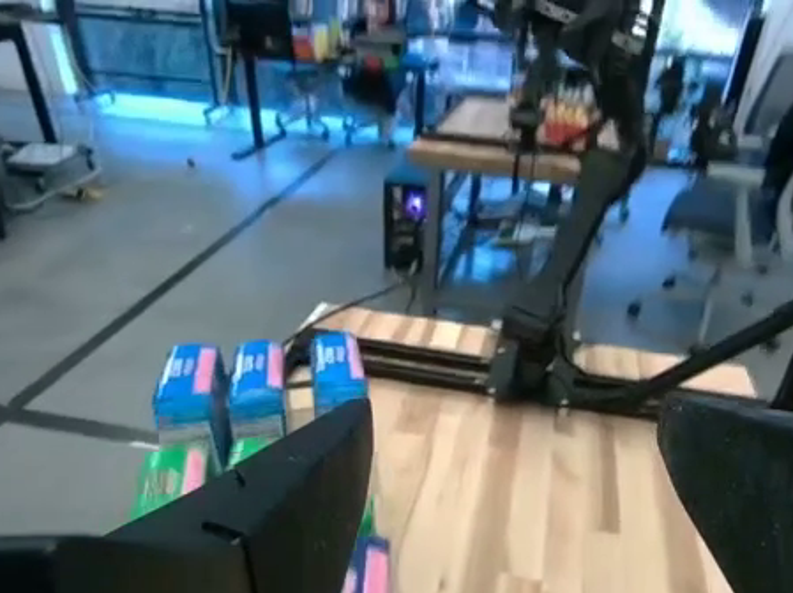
Along where the gripper points, the separation between its tips and the blue box @ (x=256, y=405) is 28.5 centimetres.
The side-to-side move that centers the gripper on the blue box @ (x=256, y=405) is 16.5 centimetres to the left.
